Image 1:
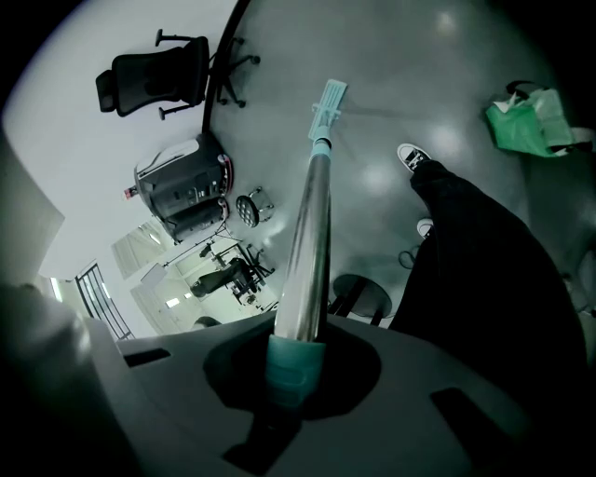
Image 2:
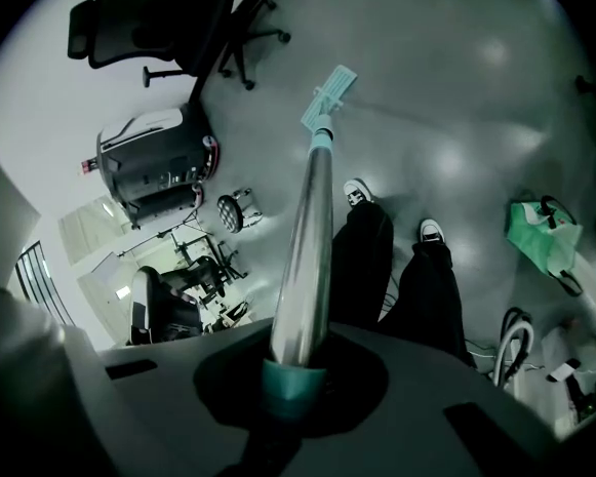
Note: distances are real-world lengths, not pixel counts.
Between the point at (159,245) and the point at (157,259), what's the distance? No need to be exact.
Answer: ~0.6 m
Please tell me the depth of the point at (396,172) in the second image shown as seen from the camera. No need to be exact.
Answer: Estimated at 0.6 m.
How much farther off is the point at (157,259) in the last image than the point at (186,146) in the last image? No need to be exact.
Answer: About 4.1 m further away.
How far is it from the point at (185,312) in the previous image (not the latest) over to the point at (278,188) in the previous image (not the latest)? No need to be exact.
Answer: I'd say 5.7 m.
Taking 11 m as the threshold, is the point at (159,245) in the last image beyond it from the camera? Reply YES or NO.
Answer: NO.
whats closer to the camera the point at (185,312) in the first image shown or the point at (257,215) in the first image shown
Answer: The point at (257,215) in the first image shown, by the look of it.
